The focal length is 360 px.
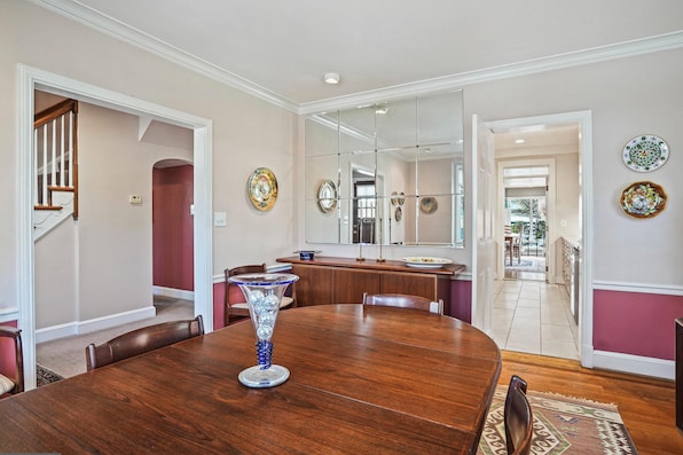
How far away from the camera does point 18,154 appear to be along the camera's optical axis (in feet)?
6.99

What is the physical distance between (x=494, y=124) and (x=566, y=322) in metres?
2.62

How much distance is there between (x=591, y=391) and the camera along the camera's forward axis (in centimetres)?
251

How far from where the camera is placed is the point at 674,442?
1.90 m

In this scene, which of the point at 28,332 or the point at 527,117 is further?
the point at 527,117

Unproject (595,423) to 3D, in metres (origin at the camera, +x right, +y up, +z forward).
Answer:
(1.53, -1.18, 2.09)

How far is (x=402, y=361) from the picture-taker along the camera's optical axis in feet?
4.10

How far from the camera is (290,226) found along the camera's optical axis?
4.25m

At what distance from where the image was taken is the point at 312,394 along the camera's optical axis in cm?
101

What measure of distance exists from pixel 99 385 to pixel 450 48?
303cm

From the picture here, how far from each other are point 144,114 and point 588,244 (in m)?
3.72

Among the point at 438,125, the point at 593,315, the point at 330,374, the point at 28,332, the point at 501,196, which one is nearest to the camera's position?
the point at 330,374

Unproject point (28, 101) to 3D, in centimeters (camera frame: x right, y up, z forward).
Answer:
(-185, 74, 217)

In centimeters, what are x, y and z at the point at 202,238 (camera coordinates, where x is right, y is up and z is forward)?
(-125, -10, 324)

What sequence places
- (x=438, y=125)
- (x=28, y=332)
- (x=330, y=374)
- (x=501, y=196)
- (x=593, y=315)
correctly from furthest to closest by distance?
(x=501, y=196), (x=438, y=125), (x=593, y=315), (x=28, y=332), (x=330, y=374)

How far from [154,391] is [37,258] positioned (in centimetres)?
362

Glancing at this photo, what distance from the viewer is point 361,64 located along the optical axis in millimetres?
3135

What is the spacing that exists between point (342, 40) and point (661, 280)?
10.0ft

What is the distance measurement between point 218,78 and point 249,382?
302cm

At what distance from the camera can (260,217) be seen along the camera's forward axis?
3832 millimetres

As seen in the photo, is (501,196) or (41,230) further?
(501,196)

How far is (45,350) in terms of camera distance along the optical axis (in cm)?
336

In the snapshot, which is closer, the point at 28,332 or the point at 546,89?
the point at 28,332
